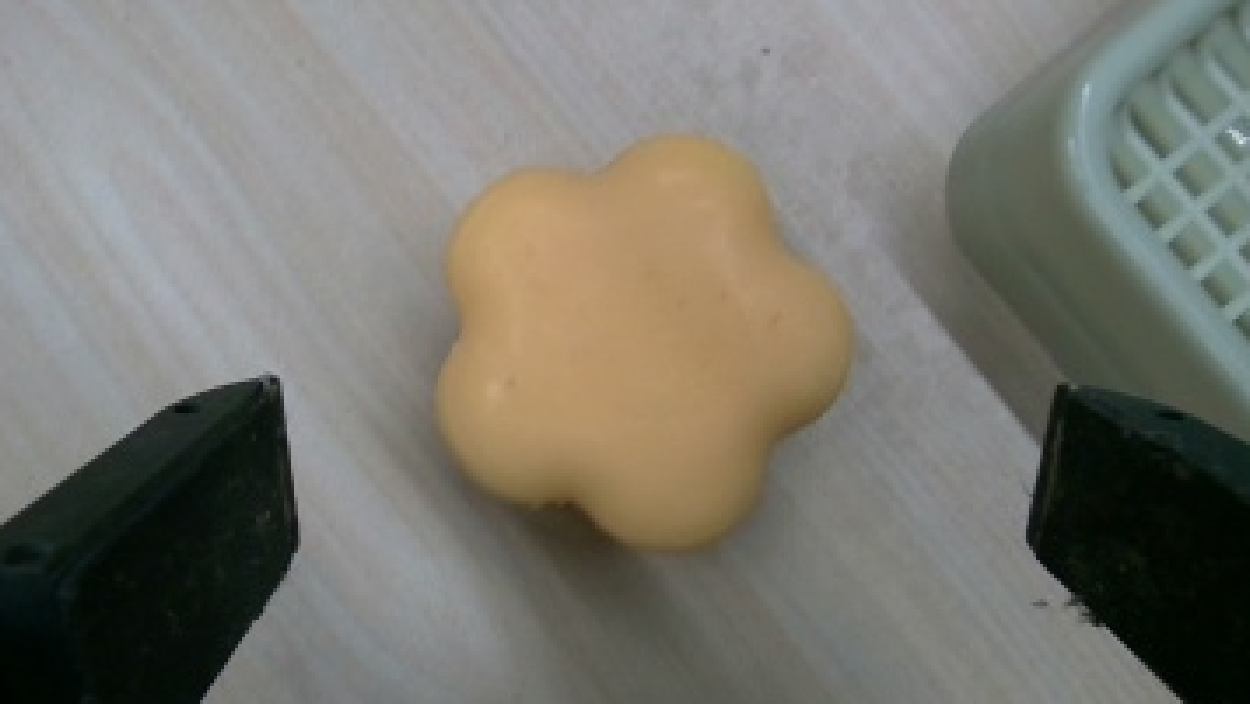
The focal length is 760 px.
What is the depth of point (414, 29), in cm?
14.6
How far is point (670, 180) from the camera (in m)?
0.112
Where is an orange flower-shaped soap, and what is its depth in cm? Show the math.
Location: (653, 348)
Opposite edges: (644, 141), (644, 548)
Apparent span = 548 - 141 = 407 px
Physical span ≈ 6.1 cm
Distance = focal length · physical span / apparent span = 760 · 6.1 / 407 = 11.4 cm
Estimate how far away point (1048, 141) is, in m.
0.117
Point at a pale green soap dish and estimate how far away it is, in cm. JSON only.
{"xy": [1216, 327], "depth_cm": 11.3}
